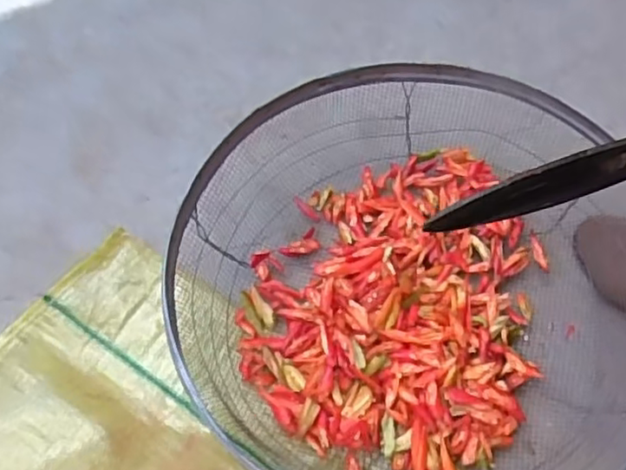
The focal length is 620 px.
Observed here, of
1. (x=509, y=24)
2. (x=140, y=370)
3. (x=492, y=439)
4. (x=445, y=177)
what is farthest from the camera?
(x=509, y=24)

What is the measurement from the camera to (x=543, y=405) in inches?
22.26

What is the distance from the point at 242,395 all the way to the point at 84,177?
1.049 ft

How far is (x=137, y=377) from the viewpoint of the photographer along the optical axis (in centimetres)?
60.6

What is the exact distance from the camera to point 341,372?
0.576 m

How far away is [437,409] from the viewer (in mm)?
560

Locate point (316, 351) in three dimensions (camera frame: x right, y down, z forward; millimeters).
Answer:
(5, 107, 591)

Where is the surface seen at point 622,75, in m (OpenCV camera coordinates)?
(0.423, -0.216, 0.798)

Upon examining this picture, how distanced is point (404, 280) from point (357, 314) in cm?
6.3

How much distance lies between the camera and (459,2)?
0.861 meters

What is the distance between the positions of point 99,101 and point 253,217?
26.8 cm

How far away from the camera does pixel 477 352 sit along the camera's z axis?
0.593 meters

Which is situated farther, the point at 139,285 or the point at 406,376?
the point at 139,285

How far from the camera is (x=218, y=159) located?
60.4 centimetres

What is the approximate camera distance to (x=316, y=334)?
59.9cm

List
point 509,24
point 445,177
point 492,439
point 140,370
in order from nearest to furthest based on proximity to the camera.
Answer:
1. point 492,439
2. point 140,370
3. point 445,177
4. point 509,24

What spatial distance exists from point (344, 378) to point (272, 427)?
75mm

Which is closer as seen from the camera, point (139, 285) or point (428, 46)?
point (139, 285)

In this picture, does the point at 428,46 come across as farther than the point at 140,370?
Yes

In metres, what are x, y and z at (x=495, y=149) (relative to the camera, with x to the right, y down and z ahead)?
(0.202, -0.095, 0.666)

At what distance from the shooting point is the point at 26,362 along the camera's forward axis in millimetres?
602

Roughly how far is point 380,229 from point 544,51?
365mm

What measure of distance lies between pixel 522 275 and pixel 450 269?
7.3cm
